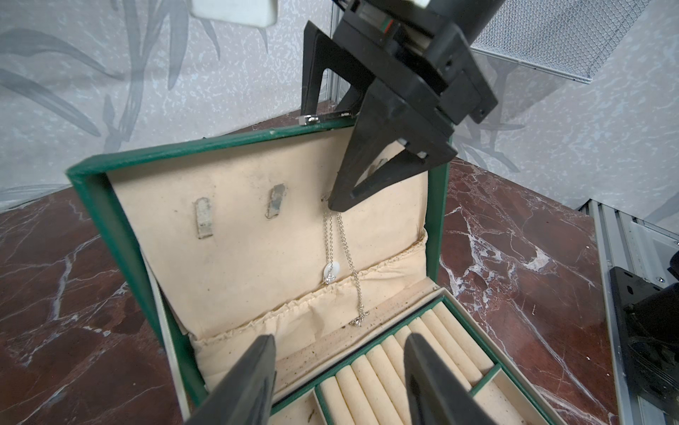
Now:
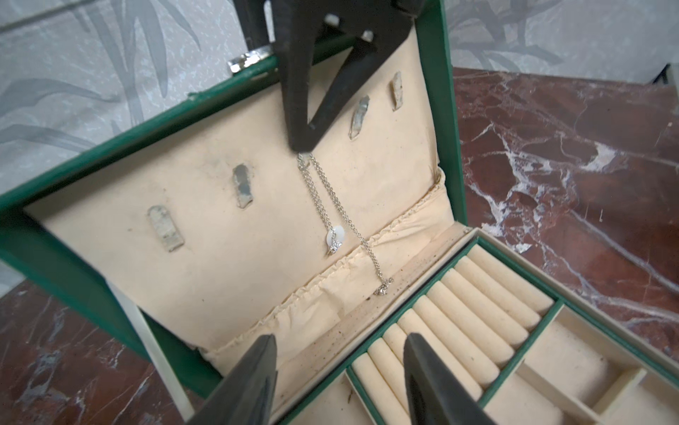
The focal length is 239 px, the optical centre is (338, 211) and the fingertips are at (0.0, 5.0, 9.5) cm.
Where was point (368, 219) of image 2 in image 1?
[361, 255]
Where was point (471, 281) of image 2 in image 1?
[432, 332]
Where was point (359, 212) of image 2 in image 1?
[355, 248]
